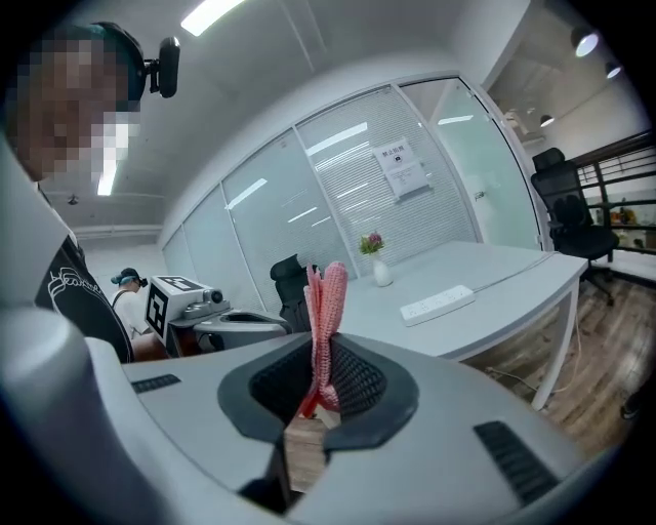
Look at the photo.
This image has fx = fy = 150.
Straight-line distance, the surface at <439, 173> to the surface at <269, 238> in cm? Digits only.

174.8

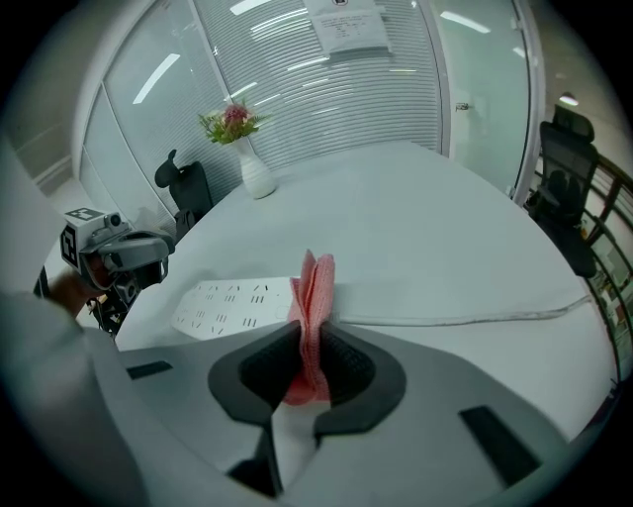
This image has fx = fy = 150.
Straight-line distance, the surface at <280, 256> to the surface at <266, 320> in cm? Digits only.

11.9

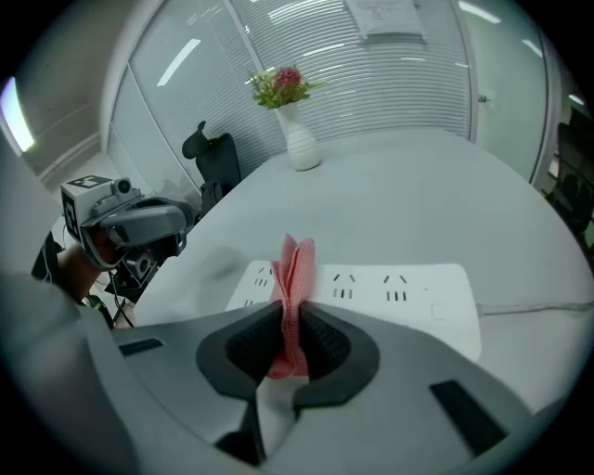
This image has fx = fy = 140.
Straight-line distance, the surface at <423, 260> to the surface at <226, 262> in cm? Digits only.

29.4

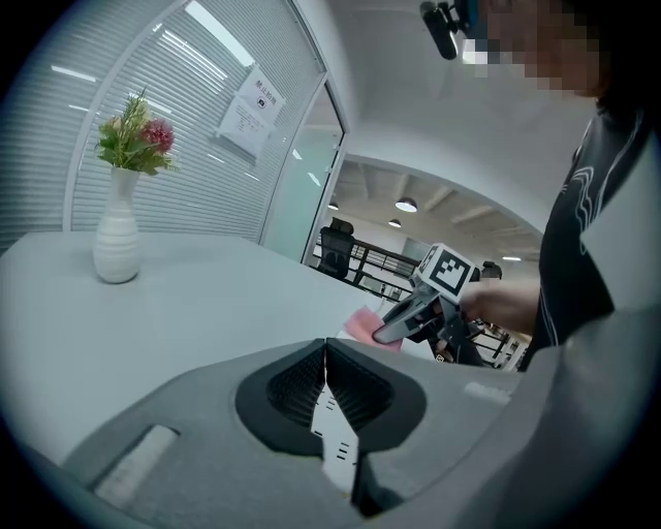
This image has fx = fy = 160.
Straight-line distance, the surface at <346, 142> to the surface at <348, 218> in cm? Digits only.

215.2

